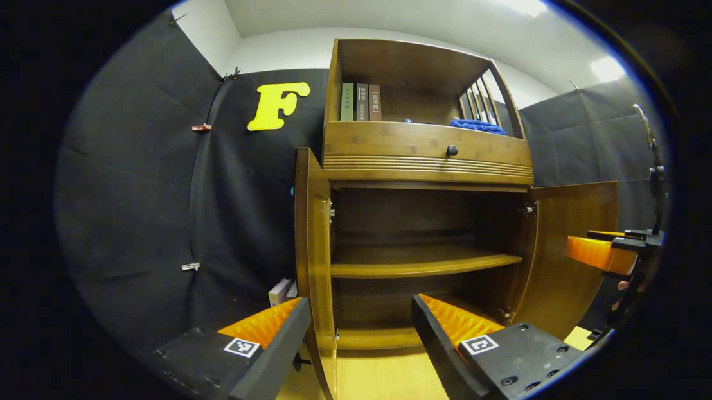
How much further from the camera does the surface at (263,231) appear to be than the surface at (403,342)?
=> 34.4 centimetres.
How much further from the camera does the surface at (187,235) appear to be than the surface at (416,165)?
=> 23.2 centimetres.
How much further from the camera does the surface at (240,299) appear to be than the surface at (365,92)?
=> 10.4 centimetres.
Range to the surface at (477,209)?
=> 72.0 centimetres.
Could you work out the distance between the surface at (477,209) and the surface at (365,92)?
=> 67.8 centimetres.
